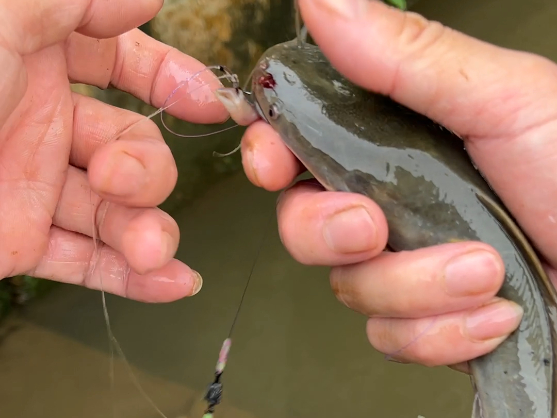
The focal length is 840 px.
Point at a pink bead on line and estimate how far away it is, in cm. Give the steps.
Position in the image: (223, 355)
Endpoints: (218, 373), (228, 338)
Size in the image = sqrt((228 - 218)^2 + (373 - 338)^2) = 36 px
Real size ≈ 1.0 cm
Distance from the camera = focal length * real size / size in the image = 840 * 1.0 / 36 = 23.3 cm
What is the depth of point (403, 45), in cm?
19.9
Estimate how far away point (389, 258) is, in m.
0.206
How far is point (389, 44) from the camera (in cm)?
19.9
